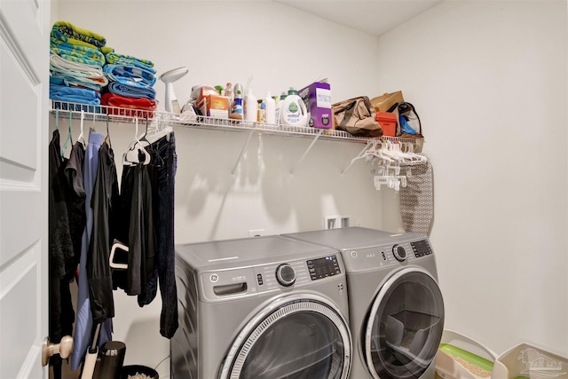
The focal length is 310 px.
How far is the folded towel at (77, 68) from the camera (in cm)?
126.6
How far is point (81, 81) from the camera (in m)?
1.281
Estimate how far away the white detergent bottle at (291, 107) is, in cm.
186.3
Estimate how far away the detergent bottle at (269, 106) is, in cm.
184.0
